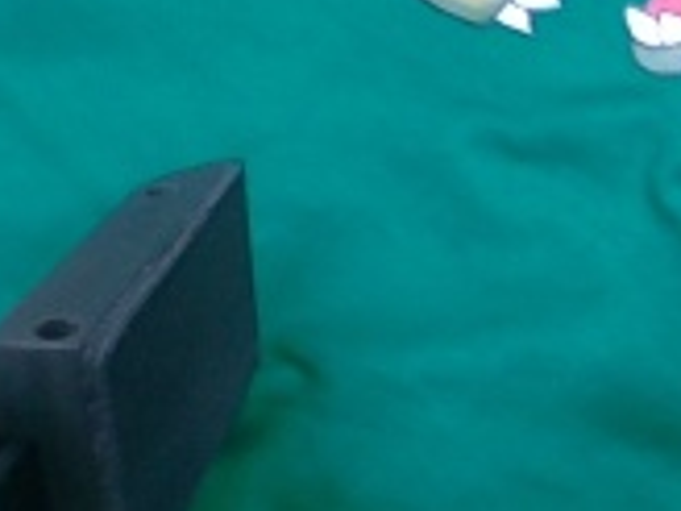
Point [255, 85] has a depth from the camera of 0.10 metres.
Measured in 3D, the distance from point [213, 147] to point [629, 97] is 0.05 metres.
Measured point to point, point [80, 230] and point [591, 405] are 0.06 metres apart.
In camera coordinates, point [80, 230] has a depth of 0.10 metres.
